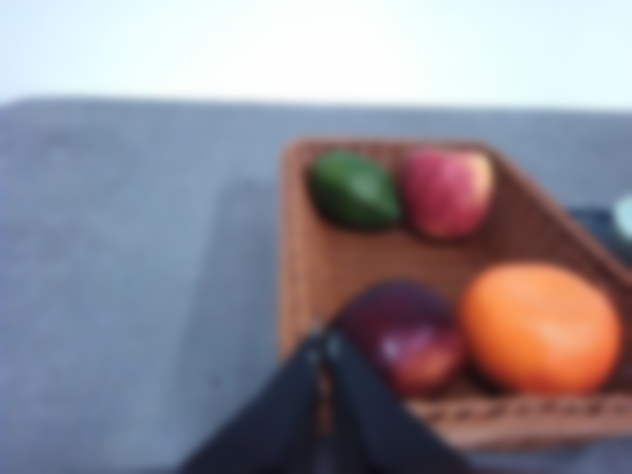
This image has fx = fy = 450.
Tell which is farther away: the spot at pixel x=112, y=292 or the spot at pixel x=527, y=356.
The spot at pixel x=112, y=292
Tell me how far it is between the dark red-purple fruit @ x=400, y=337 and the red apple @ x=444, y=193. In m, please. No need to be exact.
0.16 m
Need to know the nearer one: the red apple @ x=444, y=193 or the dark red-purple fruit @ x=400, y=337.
The dark red-purple fruit
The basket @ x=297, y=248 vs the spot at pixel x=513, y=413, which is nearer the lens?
The spot at pixel x=513, y=413
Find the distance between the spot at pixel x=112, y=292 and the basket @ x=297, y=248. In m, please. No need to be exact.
0.15 m
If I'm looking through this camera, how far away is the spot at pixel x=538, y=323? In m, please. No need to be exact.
0.21 m
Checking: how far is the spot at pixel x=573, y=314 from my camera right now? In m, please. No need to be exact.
0.21 m
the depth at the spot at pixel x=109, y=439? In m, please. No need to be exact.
0.22 m
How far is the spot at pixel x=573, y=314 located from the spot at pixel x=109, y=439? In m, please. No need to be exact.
0.23 m
